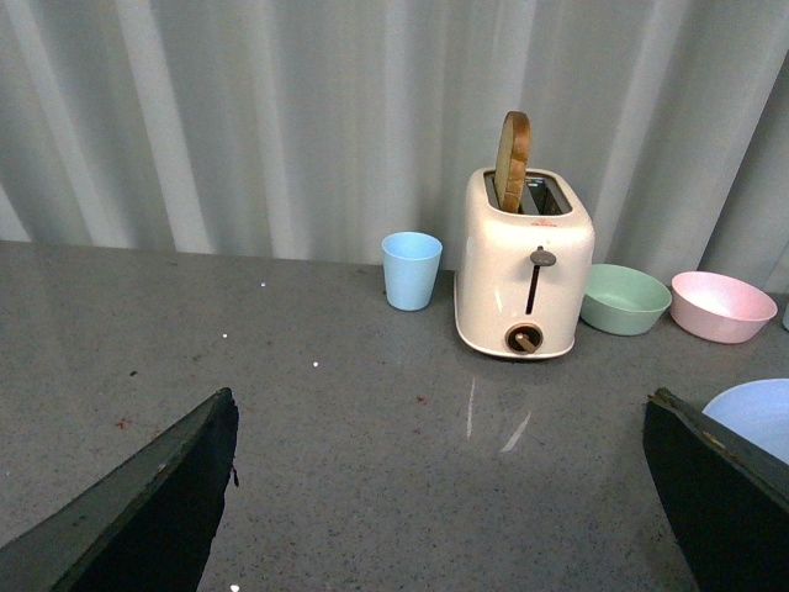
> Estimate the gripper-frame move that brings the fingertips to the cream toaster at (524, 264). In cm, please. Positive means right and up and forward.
[+12.2, -14.3, +36.8]
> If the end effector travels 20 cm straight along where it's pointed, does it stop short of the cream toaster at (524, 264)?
yes
